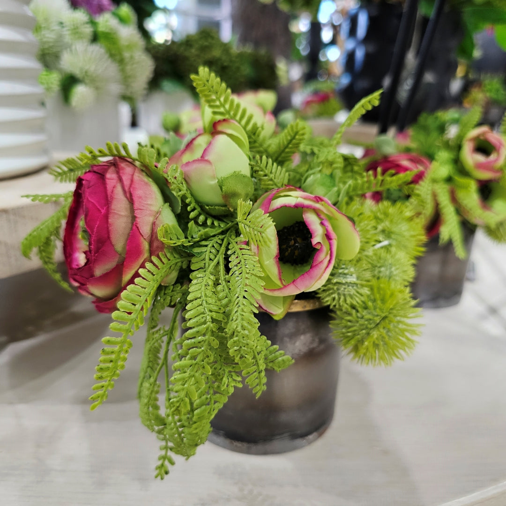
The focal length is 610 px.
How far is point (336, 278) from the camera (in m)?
0.345
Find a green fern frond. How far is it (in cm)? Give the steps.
Position in the image: (200, 332)
Endpoints: (204, 438), (213, 238)
Apparent size = sqrt((213 - 204)**2 + (438 - 238)**2) = 200 px
Actual size ~ 9.8 cm
Depth = focal length * actual size / apparent size = 610 * 9.8 / 200 = 29.9 cm
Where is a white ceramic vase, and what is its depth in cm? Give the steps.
Position in the image: (82, 124)
Endpoints: (48, 128), (119, 120)
Apparent size = sqrt((119 - 48)**2 + (128 - 120)**2) = 71 px
Actual size ~ 8.7 cm
Depth = focal length * actual size / apparent size = 610 * 8.7 / 71 = 74.7 cm
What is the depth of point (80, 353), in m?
0.503
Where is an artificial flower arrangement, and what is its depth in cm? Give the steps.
Position in the image: (228, 255)
Endpoints: (58, 279), (422, 228)
Apparent size = sqrt((422 - 58)**2 + (279 - 228)**2) = 368 px
Actual size ~ 19.7 cm
Depth = focal length * actual size / apparent size = 610 * 19.7 / 368 = 32.7 cm
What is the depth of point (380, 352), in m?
0.350
